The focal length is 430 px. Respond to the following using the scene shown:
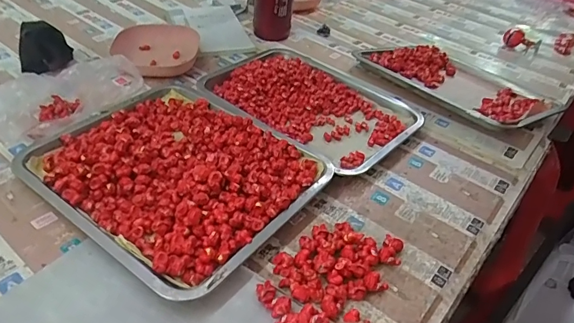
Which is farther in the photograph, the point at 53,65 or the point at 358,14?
the point at 358,14

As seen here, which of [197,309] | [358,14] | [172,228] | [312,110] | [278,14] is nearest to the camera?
[197,309]

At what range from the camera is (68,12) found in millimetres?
854

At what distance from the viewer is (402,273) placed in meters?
0.442

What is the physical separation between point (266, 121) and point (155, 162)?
181 mm

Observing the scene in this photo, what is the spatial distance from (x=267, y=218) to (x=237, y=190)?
0.166ft

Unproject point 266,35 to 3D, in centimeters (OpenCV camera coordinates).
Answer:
(-4.1, -24.6, 83.9)

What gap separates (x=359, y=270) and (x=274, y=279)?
0.084 m

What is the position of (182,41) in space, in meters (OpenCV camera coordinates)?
(-0.182, -0.208, 0.747)

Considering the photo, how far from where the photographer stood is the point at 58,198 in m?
0.458

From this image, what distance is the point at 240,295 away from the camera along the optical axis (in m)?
0.407

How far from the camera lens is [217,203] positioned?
0.463 meters

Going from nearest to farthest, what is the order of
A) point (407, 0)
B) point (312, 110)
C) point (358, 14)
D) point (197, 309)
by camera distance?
point (197, 309)
point (312, 110)
point (358, 14)
point (407, 0)

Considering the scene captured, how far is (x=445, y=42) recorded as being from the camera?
96.6 cm

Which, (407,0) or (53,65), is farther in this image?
(407,0)

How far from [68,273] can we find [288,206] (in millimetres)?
224

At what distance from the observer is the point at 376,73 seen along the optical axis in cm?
73.6

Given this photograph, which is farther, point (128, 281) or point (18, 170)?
point (18, 170)

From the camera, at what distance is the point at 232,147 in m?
0.538

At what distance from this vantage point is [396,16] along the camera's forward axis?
1078 millimetres

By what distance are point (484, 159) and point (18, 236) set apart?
57.7cm

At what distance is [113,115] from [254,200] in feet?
0.772

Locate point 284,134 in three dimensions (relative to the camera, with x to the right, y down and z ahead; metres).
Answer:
(-0.003, -0.036, 0.580)
